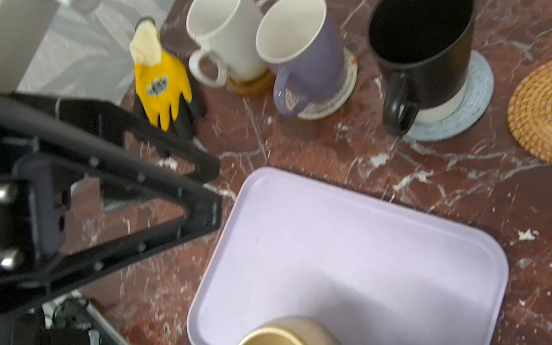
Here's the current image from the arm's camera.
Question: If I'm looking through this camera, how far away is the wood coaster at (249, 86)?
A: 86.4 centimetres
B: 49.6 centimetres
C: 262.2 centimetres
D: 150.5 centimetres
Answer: B: 49.6 centimetres

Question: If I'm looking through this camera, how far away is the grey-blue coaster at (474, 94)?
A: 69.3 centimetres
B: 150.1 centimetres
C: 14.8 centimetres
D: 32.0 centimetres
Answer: D: 32.0 centimetres

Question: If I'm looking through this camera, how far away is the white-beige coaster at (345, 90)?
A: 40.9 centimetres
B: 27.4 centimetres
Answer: A: 40.9 centimetres

